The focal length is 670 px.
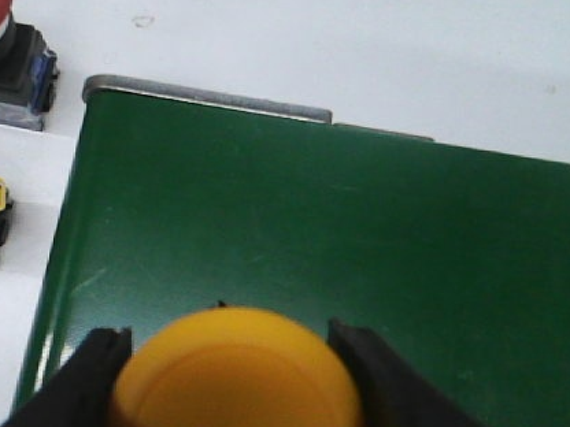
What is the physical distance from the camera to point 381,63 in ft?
0.99

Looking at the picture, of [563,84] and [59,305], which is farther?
[563,84]

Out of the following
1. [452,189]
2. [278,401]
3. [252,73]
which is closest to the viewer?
[278,401]

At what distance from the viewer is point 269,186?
0.678ft

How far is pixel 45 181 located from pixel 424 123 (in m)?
0.16

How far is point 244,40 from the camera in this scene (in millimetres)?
300

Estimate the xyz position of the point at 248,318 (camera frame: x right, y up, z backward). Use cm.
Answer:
(-0.6, -1.6, -10.5)

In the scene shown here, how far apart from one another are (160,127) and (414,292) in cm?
9.2

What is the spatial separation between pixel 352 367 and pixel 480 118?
0.21 m

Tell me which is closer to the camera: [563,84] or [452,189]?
[452,189]

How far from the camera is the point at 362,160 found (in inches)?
8.36

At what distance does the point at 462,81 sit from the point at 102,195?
177mm

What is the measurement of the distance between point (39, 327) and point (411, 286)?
109 millimetres

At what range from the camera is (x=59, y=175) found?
27.1 cm

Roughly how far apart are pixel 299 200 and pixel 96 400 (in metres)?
0.12

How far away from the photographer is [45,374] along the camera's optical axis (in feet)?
0.60

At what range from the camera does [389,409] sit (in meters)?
0.09

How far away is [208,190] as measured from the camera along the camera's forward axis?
0.20 m

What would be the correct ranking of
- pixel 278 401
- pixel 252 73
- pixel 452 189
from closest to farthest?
pixel 278 401
pixel 452 189
pixel 252 73

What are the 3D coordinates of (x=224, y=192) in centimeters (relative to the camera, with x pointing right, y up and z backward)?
(-1.9, 0.7, -20.5)

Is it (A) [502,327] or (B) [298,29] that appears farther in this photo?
(B) [298,29]

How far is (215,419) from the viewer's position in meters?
0.10

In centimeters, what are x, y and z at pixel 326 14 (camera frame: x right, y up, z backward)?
(1.9, 9.0, -30.8)
